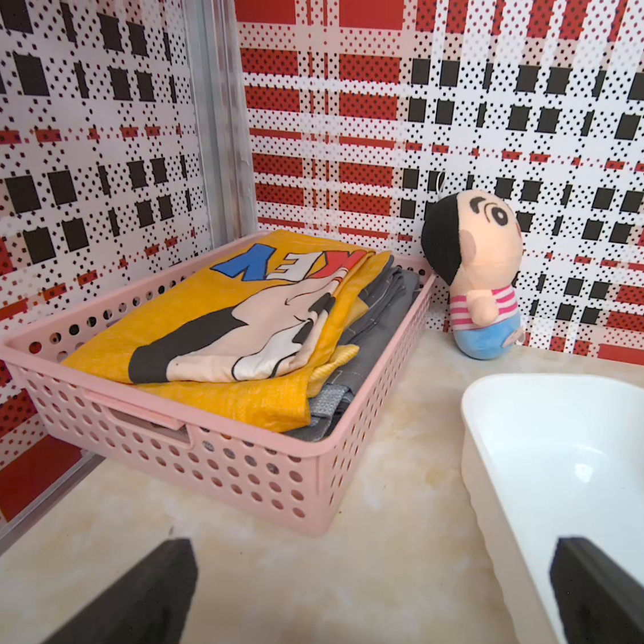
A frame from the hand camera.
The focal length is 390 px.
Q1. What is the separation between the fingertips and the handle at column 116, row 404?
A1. 20.8 centimeters

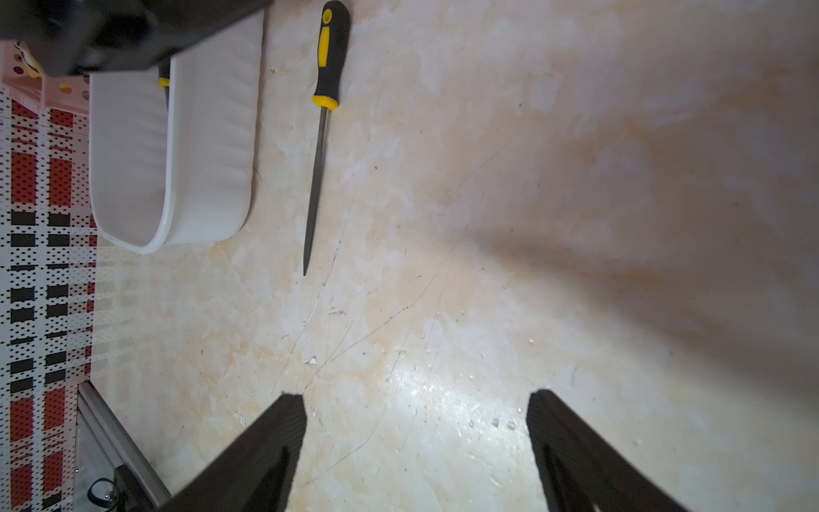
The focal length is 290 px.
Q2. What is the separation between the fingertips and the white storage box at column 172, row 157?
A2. 21.2 centimeters

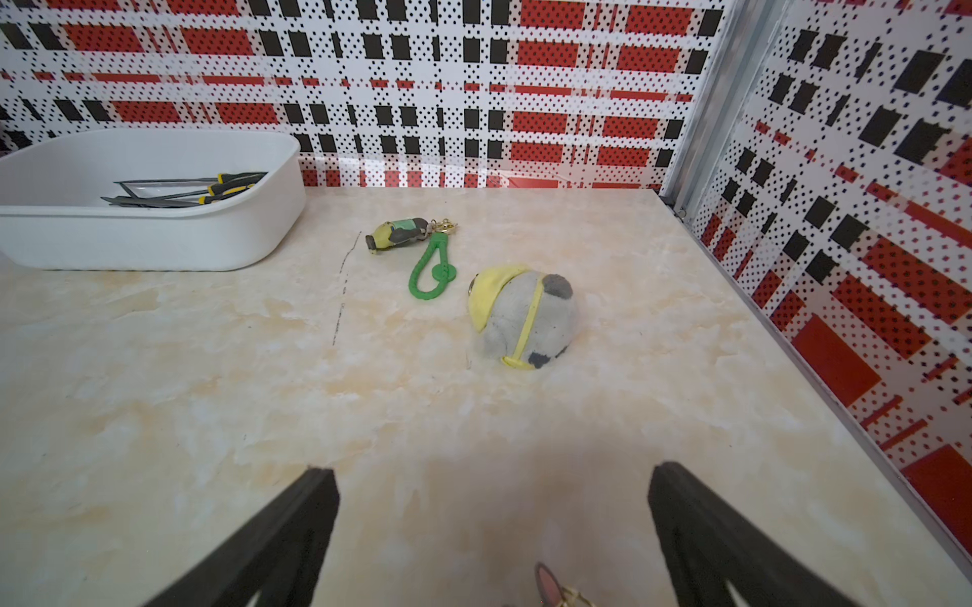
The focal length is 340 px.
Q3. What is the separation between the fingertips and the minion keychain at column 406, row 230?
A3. 26.8 centimeters

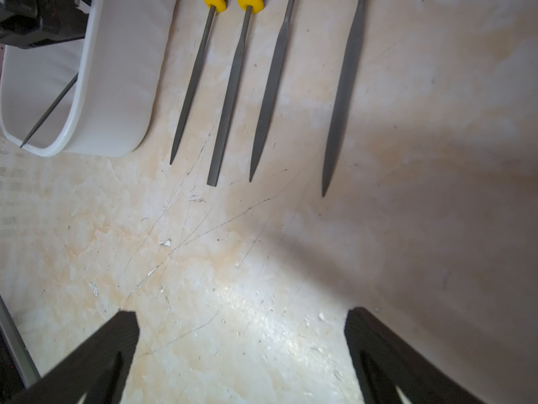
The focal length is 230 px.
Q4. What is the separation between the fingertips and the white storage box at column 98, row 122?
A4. 16.5 centimeters

